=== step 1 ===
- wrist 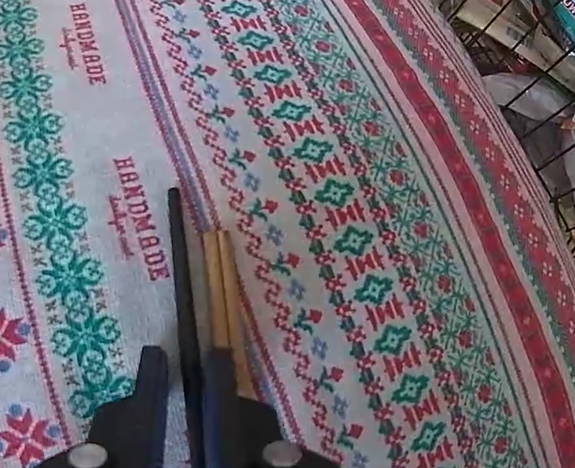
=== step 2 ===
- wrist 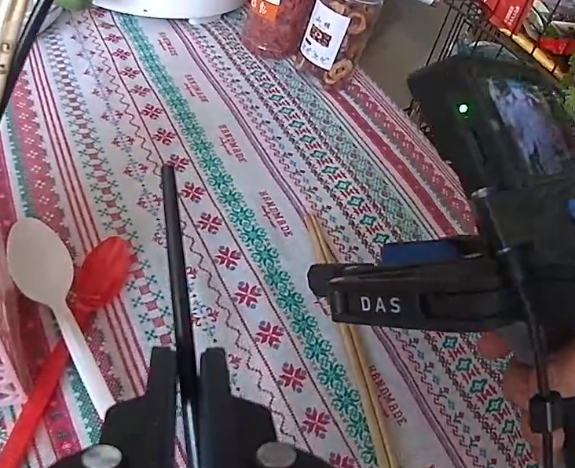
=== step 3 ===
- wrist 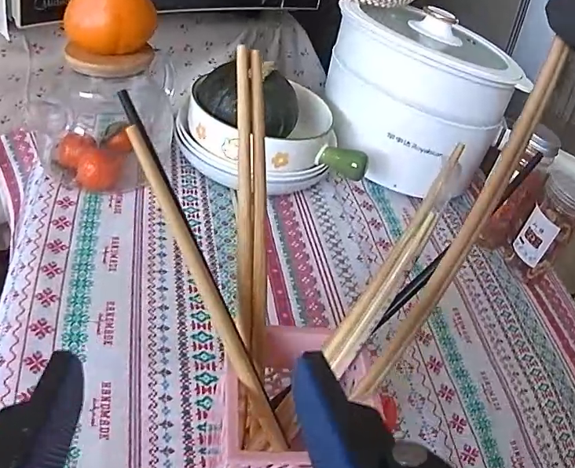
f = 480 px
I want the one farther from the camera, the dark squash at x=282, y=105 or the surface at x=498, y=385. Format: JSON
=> {"result": "dark squash at x=282, y=105"}
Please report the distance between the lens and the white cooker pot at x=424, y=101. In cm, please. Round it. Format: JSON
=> {"result_cm": 47}
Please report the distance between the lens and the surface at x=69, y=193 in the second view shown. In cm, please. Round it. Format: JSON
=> {"result_cm": 29}
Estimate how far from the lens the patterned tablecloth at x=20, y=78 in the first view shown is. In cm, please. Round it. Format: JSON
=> {"result_cm": 14}
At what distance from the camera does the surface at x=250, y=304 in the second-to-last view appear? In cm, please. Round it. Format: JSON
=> {"result_cm": 28}
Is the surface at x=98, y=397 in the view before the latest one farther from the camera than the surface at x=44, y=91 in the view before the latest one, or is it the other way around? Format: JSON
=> {"result": "surface at x=44, y=91 in the view before the latest one"}
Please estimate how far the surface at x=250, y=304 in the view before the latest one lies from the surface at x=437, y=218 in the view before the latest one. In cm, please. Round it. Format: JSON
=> {"result_cm": 18}
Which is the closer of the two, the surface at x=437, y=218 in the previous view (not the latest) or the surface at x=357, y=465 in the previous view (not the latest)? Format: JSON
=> {"result": "surface at x=357, y=465 in the previous view (not the latest)"}
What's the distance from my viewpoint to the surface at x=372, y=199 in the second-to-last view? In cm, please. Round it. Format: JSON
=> {"result_cm": 37}
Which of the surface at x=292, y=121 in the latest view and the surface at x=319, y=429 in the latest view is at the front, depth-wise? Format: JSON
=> {"result": "surface at x=319, y=429 in the latest view"}
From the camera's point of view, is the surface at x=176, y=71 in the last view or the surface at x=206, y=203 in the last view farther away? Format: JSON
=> {"result": "surface at x=176, y=71 in the last view"}
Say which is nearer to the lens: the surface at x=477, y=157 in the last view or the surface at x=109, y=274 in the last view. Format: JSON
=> {"result": "surface at x=109, y=274 in the last view"}
